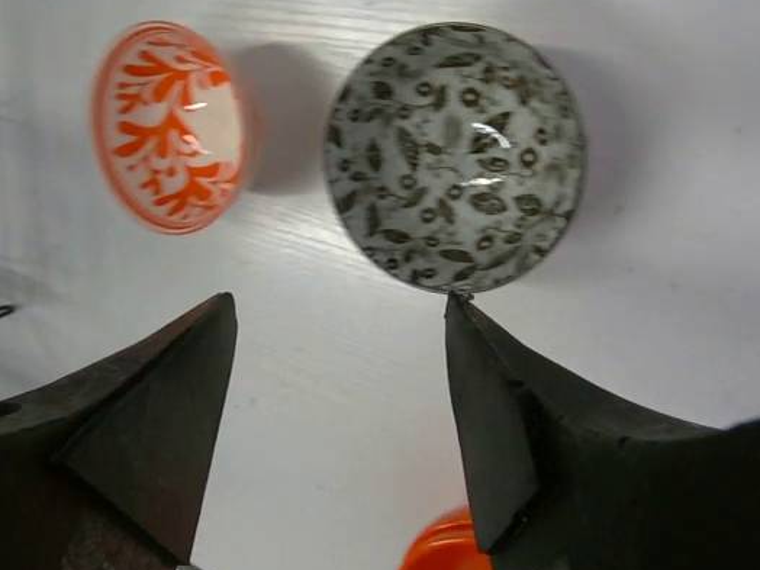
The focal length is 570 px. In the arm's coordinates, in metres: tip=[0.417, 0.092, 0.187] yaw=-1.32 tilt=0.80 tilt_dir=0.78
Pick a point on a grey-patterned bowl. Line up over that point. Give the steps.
Grey-patterned bowl: at (454, 150)
Going straight down, the gripper lands at: (494, 218)
Gap right in the picture ≈ -0.024 m
Gap up in the picture ≈ 0.032 m
Picture right, in the arm's axes = (cos(yaw), sin(yaw)) = (cos(-1.32), sin(-1.32)) = (0.248, -0.969)
Picture up, in the arm's axes = (-sin(yaw), cos(yaw)) = (0.969, 0.248)
Move = gap right × picture right + gap up × picture up = -0.024 × (0.248, -0.969) + 0.032 × (0.969, 0.248) = (0.025, 0.031) m
Target = tip + move = (0.417, 0.092) + (0.025, 0.031) = (0.442, 0.123) m
Distance to move = √(0.025² + 0.031²) = 0.040 m
Lined up to begin with (within 0.02 m)? 0.040 ≥ 0.02, so no
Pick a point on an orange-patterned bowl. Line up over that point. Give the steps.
Orange-patterned bowl: at (174, 135)
Going straight down, the gripper lands at: (494, 218)
Gap right in the picture ≈ -0.201 m
Gap up in the picture ≈ 0.039 m
Picture right, in the arm's axes = (cos(yaw), sin(yaw)) = (cos(-1.32), sin(-1.32)) = (0.248, -0.969)
Picture up, in the arm's axes = (-sin(yaw), cos(yaw)) = (0.969, 0.248)
Move = gap right × picture right + gap up × picture up = -0.201 × (0.248, -0.969) + 0.039 × (0.969, 0.248) = (-0.012, 0.204) m
Target = tip + move = (0.417, 0.092) + (-0.012, 0.204) = (0.405, 0.296) m
Distance to move = √((-0.012)² + 0.204²) = 0.204 m
Lined up to begin with (within 0.02 m)? 0.204 ≥ 0.02, so no
